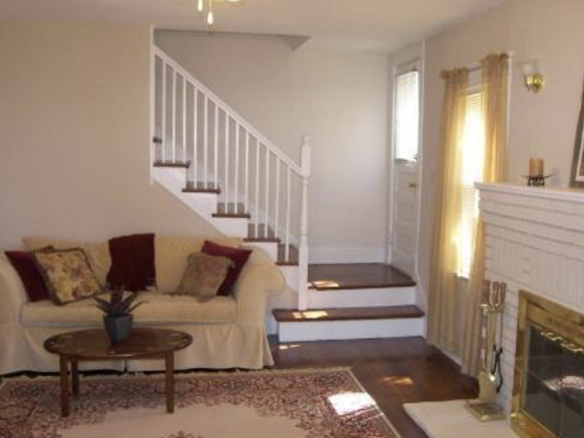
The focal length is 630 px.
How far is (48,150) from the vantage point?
5.35 m

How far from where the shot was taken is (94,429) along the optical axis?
3.67 m

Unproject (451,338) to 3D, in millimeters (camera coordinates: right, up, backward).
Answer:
(1242, -929, -4860)

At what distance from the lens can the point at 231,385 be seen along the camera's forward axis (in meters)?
4.33

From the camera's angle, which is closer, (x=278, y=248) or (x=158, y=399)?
(x=158, y=399)

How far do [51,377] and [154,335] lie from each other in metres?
0.99

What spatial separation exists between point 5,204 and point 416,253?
142 inches

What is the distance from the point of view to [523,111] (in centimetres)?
397

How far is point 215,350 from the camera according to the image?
4604 millimetres

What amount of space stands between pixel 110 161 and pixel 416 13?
9.09ft

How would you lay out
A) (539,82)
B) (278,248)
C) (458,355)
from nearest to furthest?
(539,82)
(458,355)
(278,248)

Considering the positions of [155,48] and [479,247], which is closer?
[479,247]

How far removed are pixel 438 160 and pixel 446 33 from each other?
109cm

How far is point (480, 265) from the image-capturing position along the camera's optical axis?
429 cm

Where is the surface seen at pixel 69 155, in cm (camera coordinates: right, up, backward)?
(-186, 53, -537)

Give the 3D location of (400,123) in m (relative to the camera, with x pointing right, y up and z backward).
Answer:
(1.13, 0.99, -6.49)

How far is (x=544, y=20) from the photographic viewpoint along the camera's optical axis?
370cm

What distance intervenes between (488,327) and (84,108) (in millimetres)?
3663

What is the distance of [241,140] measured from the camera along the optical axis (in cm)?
648

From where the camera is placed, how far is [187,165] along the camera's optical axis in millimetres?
5538

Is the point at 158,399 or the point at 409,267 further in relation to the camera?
the point at 409,267

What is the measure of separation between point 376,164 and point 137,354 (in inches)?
157

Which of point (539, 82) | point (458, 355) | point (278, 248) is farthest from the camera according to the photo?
point (278, 248)
